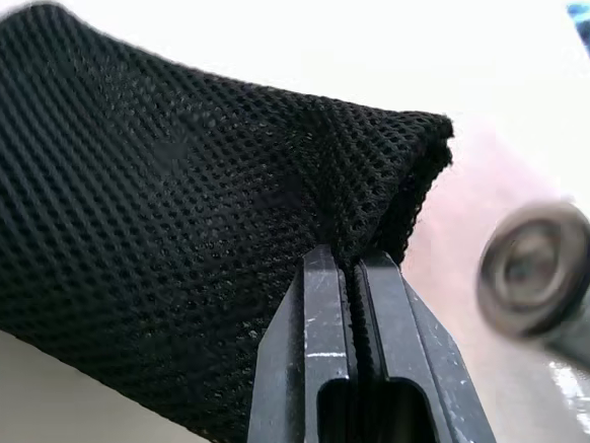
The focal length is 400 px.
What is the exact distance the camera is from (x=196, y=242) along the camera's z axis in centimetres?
10.2

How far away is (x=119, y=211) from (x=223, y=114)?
0.045 m

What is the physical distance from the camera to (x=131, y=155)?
0.110m

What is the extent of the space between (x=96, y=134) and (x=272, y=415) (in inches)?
3.58

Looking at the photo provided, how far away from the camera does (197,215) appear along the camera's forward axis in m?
0.107

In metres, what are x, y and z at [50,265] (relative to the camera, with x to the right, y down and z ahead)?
(-0.056, 0.010, 0.093)

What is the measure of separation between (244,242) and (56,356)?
0.171 ft

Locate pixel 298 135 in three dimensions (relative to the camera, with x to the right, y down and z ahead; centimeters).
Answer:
(0.1, -2.5, 11.9)

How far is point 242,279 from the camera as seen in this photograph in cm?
10.0

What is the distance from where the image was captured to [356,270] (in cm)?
7.8

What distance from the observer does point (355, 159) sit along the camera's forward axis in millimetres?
97

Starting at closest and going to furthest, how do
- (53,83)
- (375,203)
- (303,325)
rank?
(303,325) → (375,203) → (53,83)

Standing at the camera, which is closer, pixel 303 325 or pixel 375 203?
pixel 303 325

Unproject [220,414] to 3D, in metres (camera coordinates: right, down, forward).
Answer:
(-0.016, 0.041, 0.084)

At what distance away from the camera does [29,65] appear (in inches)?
4.44

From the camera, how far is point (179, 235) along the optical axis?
0.334 ft

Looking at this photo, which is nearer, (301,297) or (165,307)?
(301,297)

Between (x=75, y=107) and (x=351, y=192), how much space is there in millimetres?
80

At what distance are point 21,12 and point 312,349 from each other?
14.1cm

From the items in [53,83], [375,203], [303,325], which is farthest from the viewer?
[53,83]

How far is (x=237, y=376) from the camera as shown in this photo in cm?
8.7

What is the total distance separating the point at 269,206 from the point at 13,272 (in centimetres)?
6.3
